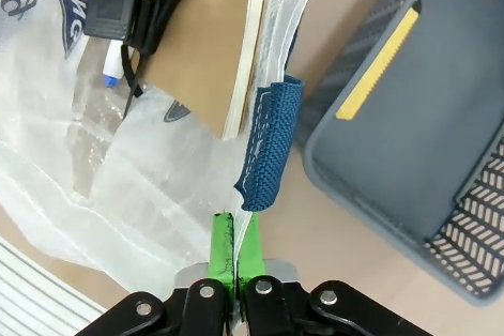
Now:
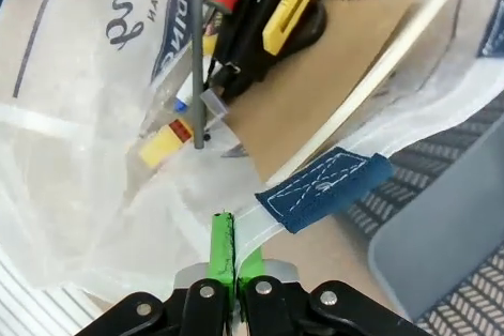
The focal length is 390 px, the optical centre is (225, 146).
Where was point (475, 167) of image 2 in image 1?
[444, 53]
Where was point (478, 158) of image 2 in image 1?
[445, 43]
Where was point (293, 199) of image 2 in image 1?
moved
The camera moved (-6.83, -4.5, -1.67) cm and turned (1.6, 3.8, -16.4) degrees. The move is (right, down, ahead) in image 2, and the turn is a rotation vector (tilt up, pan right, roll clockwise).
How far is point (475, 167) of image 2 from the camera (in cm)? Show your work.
In image 1: (444, 53)
Lens distortion: too large to triangulate
Depth ≈ 38.4 cm
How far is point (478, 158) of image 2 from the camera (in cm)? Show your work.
In image 1: (445, 43)
Lens distortion: too large to triangulate
Depth ≈ 38.3 cm
